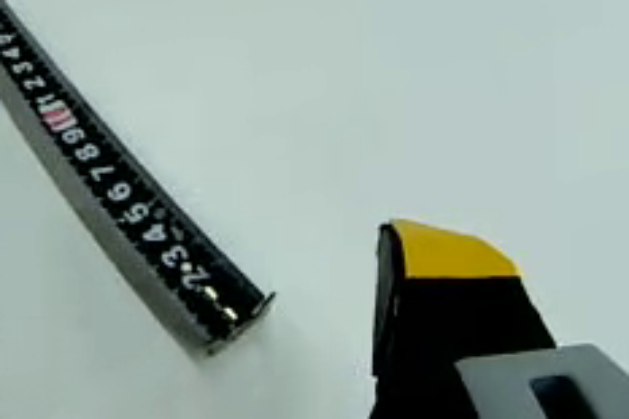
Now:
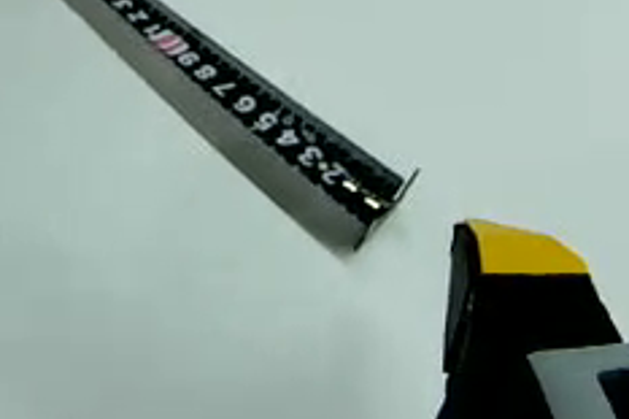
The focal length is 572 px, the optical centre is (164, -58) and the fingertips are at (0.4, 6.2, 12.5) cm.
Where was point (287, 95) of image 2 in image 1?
[161, 187]
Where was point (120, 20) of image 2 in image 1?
[15, 87]
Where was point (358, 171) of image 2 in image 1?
[220, 278]
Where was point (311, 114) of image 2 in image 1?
[181, 211]
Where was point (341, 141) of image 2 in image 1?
[207, 244]
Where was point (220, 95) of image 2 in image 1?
[95, 180]
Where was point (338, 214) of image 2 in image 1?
[190, 323]
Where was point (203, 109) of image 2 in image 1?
[80, 192]
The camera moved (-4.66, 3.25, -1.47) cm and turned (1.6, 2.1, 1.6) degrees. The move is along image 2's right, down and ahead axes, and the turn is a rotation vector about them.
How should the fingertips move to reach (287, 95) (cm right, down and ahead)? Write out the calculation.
Same point in image 1: (161, 187)
Lens distortion: noticeable, but triangulation still works here
Corrected for the turn = (161, 187) rotated by (-1.6, -2.1, -1.6) degrees = (147, 207)
Disparity in x = 147 - 287 = -140 px
Pixels from centre = 147 - 164 = -17 px
Depth = (focal length * move right - pixels from centre * move ahead) / disparity = (572 * (-4.66) - (-17) * (-1.47)) / (-140) = (-2665.52 - 24.99) / (-140) = -2690.51 / (-140) = 19.2 cm
Right of the camera ~ 4.3 cm
Down from the camera ~ 5.4 cm
From the fingertips = (right, down, depth) - fingertips = (4.3, 5.4, 19.2) - (0.4, 6.2, 12.5) = (3.9, -0.8, 6.7) cm
Would the fingertips close on that exact spot? no
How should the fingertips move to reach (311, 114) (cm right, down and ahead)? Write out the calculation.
Same point in image 1: (181, 211)
Lens distortion: noticeable, but triangulation still works here
Corrected for the turn = (181, 211) rotated by (-1.6, -2.1, -1.6) degrees = (168, 230)
Disparity in x = 168 - 311 = -143 px
Pixels from centre = 168 - 164 = 4 px
Depth = (focal length * move right - pixels from centre * move ahead) / disparity = (572 * (-4.66) - 4 * (-1.47)) / (-143) = (-2665.52 - (-5.88)) / (-143) = -2659.64 / (-143) = 18.6 cm
Right of the camera ~ 5.1 cm
Down from the camera ~ 5.9 cm
From the fingertips = (right, down, depth) - fingertips = (5.1, 5.9, 18.6) - (0.4, 6.2, 12.5) = (4.7, -0.3, 6.1) cm
Would the fingertips close on that exact spot? no
